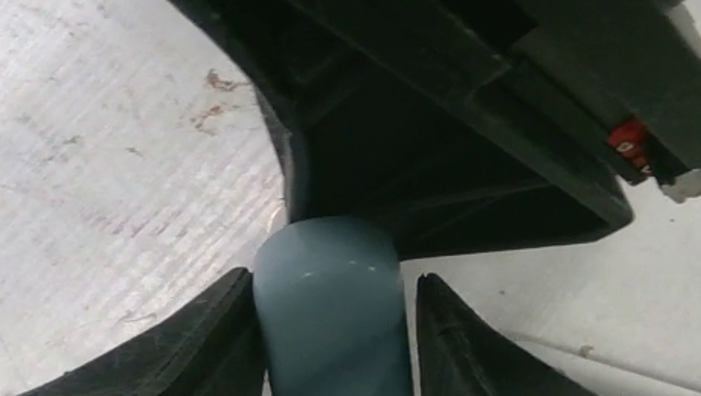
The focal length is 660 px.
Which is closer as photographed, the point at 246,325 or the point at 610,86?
the point at 610,86

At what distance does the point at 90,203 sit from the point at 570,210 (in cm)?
13.2

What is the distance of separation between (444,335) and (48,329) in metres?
0.132

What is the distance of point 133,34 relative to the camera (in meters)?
0.189

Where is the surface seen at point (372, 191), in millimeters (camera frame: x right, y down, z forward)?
(4, -1, 127)

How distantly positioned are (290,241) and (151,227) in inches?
3.10

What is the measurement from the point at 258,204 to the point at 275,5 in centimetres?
11.4

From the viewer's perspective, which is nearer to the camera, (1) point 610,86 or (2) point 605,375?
(1) point 610,86

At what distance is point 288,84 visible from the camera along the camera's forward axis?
0.285ft

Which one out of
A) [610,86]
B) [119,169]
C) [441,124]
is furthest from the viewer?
[119,169]

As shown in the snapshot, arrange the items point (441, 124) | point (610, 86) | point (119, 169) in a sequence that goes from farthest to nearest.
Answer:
point (119, 169) > point (441, 124) > point (610, 86)

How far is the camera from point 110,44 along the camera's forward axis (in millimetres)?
189

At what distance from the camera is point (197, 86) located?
0.189m

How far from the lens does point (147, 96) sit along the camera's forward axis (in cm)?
18.9

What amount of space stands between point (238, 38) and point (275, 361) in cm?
6.9

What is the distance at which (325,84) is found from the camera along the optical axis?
88mm

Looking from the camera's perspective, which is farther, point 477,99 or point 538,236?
point 538,236

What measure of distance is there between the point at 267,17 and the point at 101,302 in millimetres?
133

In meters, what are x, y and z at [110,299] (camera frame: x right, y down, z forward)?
(-0.068, 0.029, 0.187)

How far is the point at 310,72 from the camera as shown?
0.281ft

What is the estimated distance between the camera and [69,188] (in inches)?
7.37

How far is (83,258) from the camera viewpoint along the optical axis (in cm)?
18.7

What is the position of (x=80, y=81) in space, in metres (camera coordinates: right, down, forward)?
(-0.077, -0.033, 0.188)
